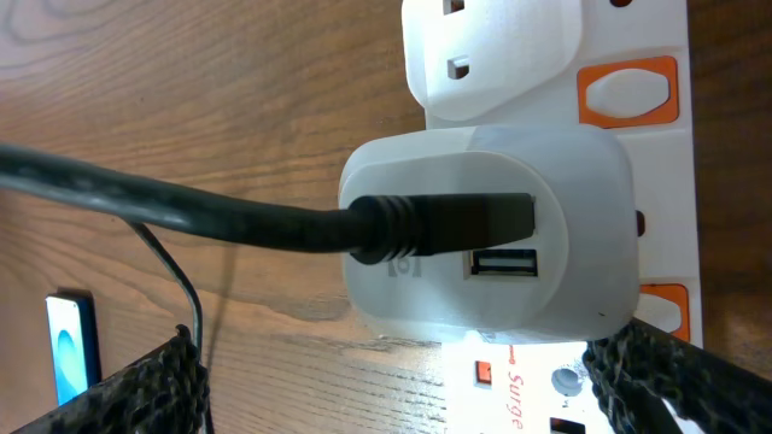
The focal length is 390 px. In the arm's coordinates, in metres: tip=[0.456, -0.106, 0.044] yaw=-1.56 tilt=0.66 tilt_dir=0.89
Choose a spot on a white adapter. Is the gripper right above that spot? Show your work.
White adapter: pixel (543, 288)
Spot straight below the gripper: (462, 307)
Gap right in the image ~ 0.037 m
Gap up in the image ~ 0.023 m
Image right, in the arm's axes = (cos(yaw), sin(yaw)) = (cos(-1.56), sin(-1.56)) = (0.011, -1.000)
Image up, in the arm's axes = (-sin(yaw), cos(yaw)) = (1.000, 0.011)
Move = gap right * image right + gap up * image up = 0.037 * (0.011, -1.000) + 0.023 * (1.000, 0.011) = (0.023, -0.037) m
Target = tip + move = (0.456, -0.106) + (0.023, -0.037) = (0.479, -0.143) m
Length of the move = sqrt(0.023**2 + (-0.037)**2) = 0.044 m
Lined up (within 0.02 m)? 0.044 >= 0.02, so no
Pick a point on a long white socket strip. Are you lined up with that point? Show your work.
Long white socket strip: pixel (524, 62)
Spot straight below the gripper: (462, 307)
Gap right in the image ~ 0.028 m
Gap up in the image ~ 0.074 m
Image right, in the arm's axes = (cos(yaw), sin(yaw)) = (cos(-1.56), sin(-1.56)) = (0.011, -1.000)
Image up, in the arm's axes = (-sin(yaw), cos(yaw)) = (1.000, 0.011)
Move = gap right * image right + gap up * image up = 0.028 * (0.011, -1.000) + 0.074 * (1.000, 0.011) = (0.074, -0.027) m
Target = tip + move = (0.456, -0.106) + (0.074, -0.027) = (0.530, -0.133) m
Length of the move = sqrt(0.074**2 + (-0.027)**2) = 0.079 m
Lined up (within 0.02 m)? 0.079 >= 0.02, so no
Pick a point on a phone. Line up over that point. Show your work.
Phone: pixel (68, 306)
Spot straight below the gripper: (462, 307)
Gap right in the image ~ -0.331 m
Gap up in the image ~ -0.047 m
Image right, in the arm's axes = (cos(yaw), sin(yaw)) = (cos(-1.56), sin(-1.56)) = (0.011, -1.000)
Image up, in the arm's axes = (-sin(yaw), cos(yaw)) = (1.000, 0.011)
Move = gap right * image right + gap up * image up = -0.331 * (0.011, -1.000) + (-0.047) * (1.000, 0.011) = (-0.051, 0.330) m
Target = tip + move = (0.456, -0.106) + (-0.051, 0.330) = (0.405, 0.224) m
Length of the move = sqrt((-0.051)**2 + 0.330**2) = 0.334 m
Lined up to begin with (within 0.02 m)? 0.334 >= 0.02, so no
